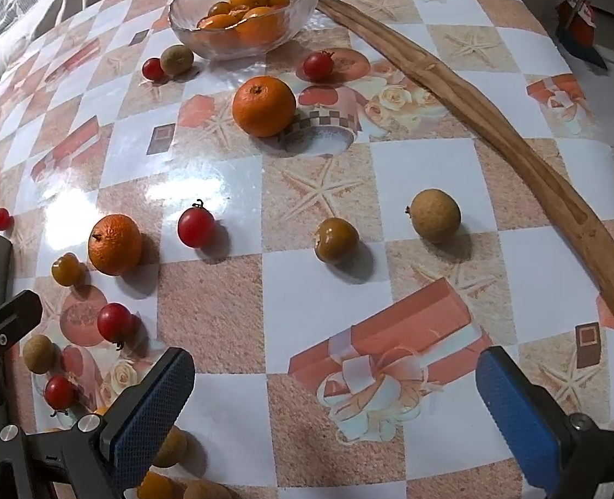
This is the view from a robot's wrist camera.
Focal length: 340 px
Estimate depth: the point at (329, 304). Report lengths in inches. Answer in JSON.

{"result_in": 6.6}

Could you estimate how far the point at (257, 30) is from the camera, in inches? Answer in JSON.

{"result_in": 7.5}

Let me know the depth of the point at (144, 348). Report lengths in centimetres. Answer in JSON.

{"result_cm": 17.4}

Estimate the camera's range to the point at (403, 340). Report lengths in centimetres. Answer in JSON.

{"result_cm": 15.6}

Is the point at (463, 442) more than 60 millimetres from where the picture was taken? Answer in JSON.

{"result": true}

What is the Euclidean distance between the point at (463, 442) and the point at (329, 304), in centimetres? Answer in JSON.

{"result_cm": 10.1}

